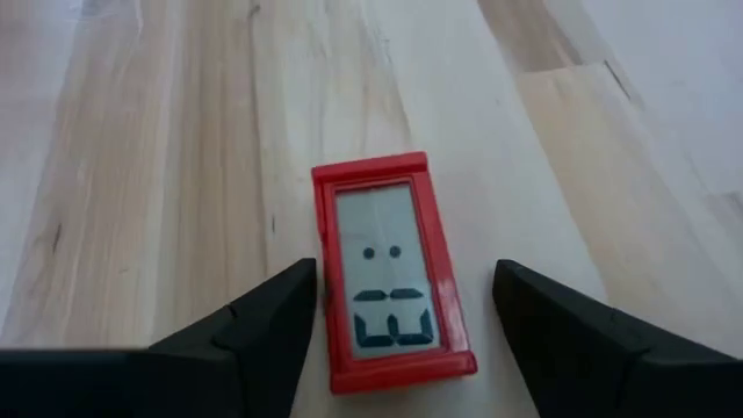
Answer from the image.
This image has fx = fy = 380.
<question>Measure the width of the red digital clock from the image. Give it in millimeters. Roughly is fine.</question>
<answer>Around 29 millimetres across.</answer>
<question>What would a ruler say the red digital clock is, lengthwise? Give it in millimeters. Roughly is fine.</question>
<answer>It comes to about 53 millimetres.</answer>
